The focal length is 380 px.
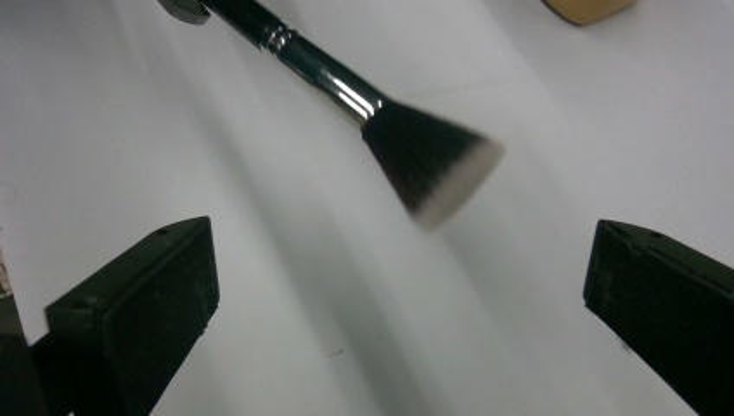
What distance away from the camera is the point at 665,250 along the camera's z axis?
0.237 ft

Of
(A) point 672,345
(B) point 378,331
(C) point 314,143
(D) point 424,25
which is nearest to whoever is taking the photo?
(A) point 672,345

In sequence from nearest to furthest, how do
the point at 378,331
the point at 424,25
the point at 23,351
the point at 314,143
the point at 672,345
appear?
1. the point at 23,351
2. the point at 672,345
3. the point at 378,331
4. the point at 314,143
5. the point at 424,25

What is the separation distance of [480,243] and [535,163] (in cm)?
5.2

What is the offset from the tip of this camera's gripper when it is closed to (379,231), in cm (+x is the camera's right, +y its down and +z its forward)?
(-0.2, 0.3, 6.9)

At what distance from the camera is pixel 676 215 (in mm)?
186

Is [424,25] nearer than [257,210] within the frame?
No

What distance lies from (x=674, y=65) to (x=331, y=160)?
0.199 m

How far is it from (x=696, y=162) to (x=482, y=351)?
0.496ft

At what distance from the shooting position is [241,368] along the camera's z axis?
0.164 metres

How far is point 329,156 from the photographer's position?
0.190 metres

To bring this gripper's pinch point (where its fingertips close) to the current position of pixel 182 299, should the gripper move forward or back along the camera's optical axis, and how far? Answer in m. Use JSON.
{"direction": "back", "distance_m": 0.040}

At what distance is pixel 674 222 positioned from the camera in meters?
0.185

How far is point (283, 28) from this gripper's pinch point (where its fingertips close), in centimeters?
6.9

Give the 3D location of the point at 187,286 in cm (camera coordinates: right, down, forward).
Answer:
(-3.5, 1.6, 7.4)

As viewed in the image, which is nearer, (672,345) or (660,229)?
(672,345)

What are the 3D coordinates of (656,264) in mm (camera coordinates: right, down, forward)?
(55, 11, 71)

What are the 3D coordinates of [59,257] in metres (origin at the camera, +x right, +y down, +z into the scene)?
(-0.143, 0.023, 0.175)

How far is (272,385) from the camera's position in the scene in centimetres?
16.2

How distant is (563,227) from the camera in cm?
18.3

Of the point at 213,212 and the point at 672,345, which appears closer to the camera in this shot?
the point at 672,345

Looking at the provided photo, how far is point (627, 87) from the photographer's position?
20.5cm

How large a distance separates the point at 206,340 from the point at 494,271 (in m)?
0.135

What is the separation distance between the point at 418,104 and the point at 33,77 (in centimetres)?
20.4

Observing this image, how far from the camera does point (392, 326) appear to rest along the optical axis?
17.0 centimetres

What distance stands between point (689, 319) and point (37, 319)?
0.756ft

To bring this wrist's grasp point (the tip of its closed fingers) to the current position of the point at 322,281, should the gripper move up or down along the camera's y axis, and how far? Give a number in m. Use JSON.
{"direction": "down", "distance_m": 0.026}
